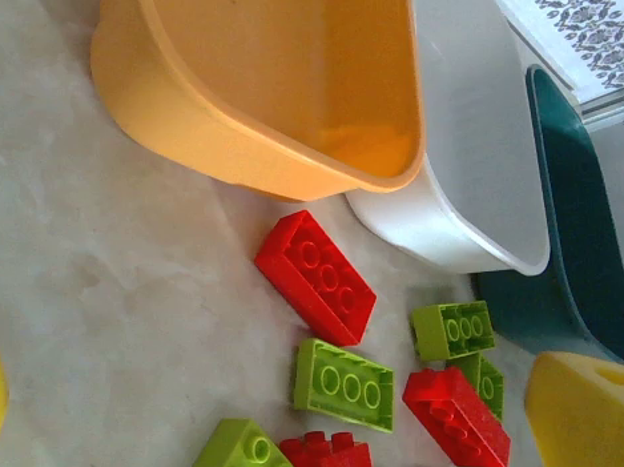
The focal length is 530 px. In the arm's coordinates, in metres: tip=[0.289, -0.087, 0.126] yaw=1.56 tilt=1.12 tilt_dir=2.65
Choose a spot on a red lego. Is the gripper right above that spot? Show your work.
Red lego: pixel (313, 276)
Going straight down, the gripper lands at: (23, 404)
Offset right in the picture ≈ 0.117 m
Offset up in the picture ≈ 0.063 m
Picture right, in the arm's axes = (cos(yaw), sin(yaw)) = (cos(1.56), sin(1.56)) = (0.011, 1.000)
Picture up, in the arm's axes = (-sin(yaw), cos(yaw)) = (-1.000, 0.011)
Move = offset right × picture right + offset up × picture up = 0.117 × (0.011, 1.000) + 0.063 × (-1.000, 0.011) = (-0.062, 0.118) m
Goal = tip + move = (0.289, -0.087) + (-0.062, 0.118) = (0.227, 0.031) m
Length of the move = √((-0.062)² + 0.118²) = 0.133 m
Lined up (within 0.02 m)? 0.133 ≥ 0.02, so no
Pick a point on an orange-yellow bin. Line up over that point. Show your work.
Orange-yellow bin: pixel (178, 76)
Going straight down, the gripper lands at: (23, 404)
Offset right in the picture ≈ 0.003 m
Offset up in the picture ≈ 0.094 m
Picture right, in the arm's axes = (cos(yaw), sin(yaw)) = (cos(1.56), sin(1.56)) = (0.011, 1.000)
Picture up, in the arm's axes = (-sin(yaw), cos(yaw)) = (-1.000, 0.011)
Move = offset right × picture right + offset up × picture up = 0.003 × (0.011, 1.000) + 0.094 × (-1.000, 0.011) = (-0.094, 0.004) m
Goal = tip + move = (0.289, -0.087) + (-0.094, 0.004) = (0.195, -0.083) m
Length of the move = √((-0.094)² + 0.004²) = 0.094 m
Already lined up (within 0.02 m)? 0.094 ≥ 0.02, so no
